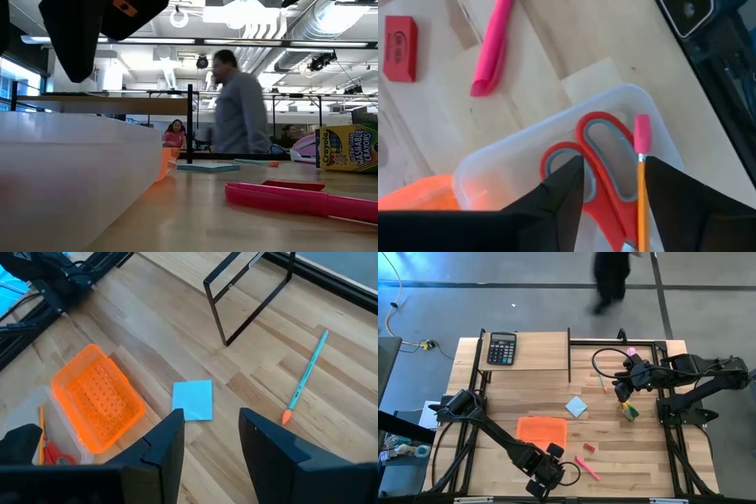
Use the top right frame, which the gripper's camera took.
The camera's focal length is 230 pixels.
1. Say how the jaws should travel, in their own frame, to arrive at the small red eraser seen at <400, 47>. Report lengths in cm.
15.9 cm to the left, 5.5 cm up and 8.3 cm forward, relative to the hand.
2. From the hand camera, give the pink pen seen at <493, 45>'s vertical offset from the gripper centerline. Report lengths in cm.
The pink pen seen at <493, 45> is 5.6 cm up.
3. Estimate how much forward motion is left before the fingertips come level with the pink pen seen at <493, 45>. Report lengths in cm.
7.6 cm or so.
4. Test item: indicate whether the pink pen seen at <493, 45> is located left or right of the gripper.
Left, no doubt.
